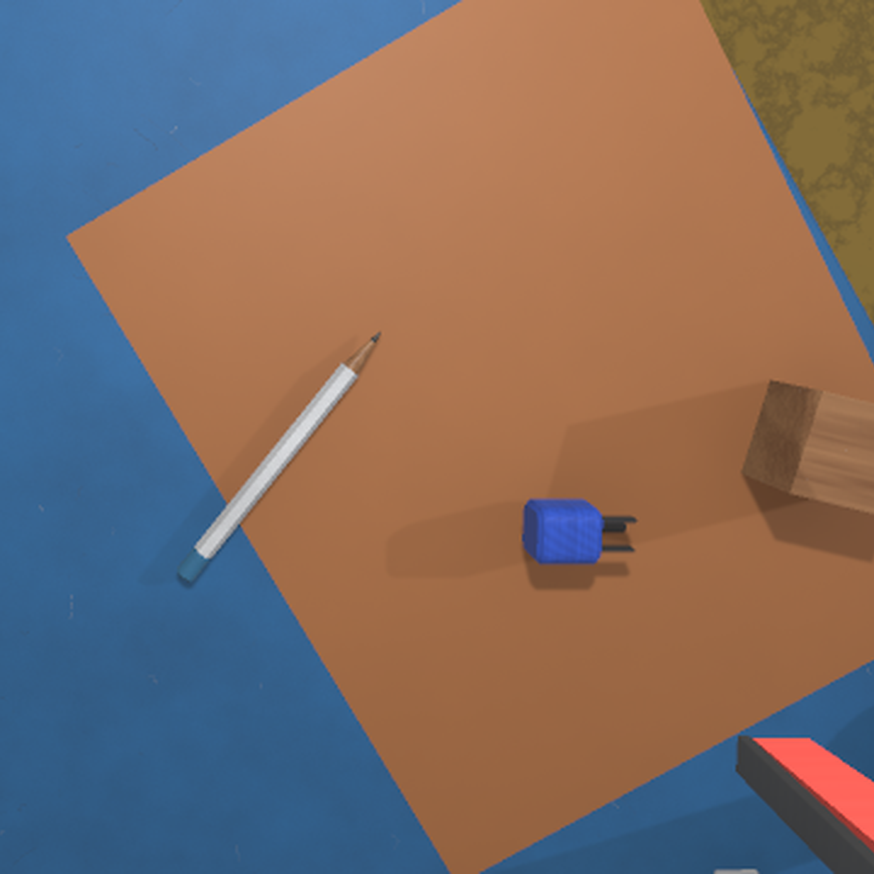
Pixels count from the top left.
Relative to the jaws, the side-to-side position of the plug is 0.12 m to the right.
I need to move sideways to line up with the surface at (821,532), and the move is 0.23 m to the right.
Horizontally, the block is offset from the gripper to the right.
Right now, the pencil is 0.30 m from the gripper tips.
From the fingertips, the distance to the surface at (411,712) comes to 0.34 m.
Horizontally, the surface at (719,440) is offset from the gripper to the right.
